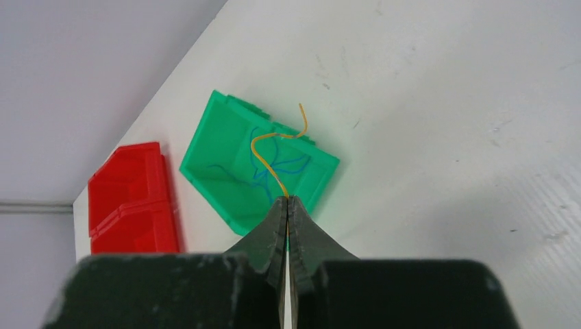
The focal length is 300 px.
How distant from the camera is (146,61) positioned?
589 millimetres

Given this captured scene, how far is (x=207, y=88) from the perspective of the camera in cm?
52.8

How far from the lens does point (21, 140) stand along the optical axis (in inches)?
24.86

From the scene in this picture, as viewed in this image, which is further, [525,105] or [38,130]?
[38,130]

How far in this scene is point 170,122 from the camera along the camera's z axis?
0.589m

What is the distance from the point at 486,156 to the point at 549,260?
9.4cm

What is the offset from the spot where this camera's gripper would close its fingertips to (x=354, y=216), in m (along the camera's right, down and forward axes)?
(0.074, 0.039, 0.177)

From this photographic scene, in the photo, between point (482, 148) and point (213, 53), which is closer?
point (482, 148)

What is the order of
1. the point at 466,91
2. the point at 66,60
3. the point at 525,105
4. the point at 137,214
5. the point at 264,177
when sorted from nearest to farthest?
the point at 525,105
the point at 466,91
the point at 264,177
the point at 137,214
the point at 66,60

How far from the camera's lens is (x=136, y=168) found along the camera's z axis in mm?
590

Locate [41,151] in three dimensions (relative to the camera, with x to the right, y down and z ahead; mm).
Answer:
(-577, -30, 676)

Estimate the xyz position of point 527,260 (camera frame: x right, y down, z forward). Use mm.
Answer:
(193, 77, 234)

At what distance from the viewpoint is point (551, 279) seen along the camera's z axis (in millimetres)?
224

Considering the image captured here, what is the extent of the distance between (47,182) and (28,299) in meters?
0.287

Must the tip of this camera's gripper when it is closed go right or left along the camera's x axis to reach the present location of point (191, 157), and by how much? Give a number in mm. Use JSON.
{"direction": "left", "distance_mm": 130}

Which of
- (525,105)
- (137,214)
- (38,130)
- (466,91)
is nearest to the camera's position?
(525,105)

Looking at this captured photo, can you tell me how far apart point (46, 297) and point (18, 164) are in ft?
1.120

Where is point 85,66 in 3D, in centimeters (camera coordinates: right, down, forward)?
(-38.6, -18.7, 55.2)

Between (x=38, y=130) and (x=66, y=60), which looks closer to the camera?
(x=66, y=60)

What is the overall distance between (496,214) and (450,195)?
0.128ft

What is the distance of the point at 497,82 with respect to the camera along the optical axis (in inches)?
10.45

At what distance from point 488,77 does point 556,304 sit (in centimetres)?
19.6

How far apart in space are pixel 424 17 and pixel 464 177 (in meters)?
0.177

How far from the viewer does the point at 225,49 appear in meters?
0.515

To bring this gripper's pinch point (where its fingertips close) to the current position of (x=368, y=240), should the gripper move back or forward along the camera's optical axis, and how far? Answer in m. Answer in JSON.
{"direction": "forward", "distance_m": 0.164}

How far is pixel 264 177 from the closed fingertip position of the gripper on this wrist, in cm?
26.0

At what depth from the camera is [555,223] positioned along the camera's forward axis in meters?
0.228
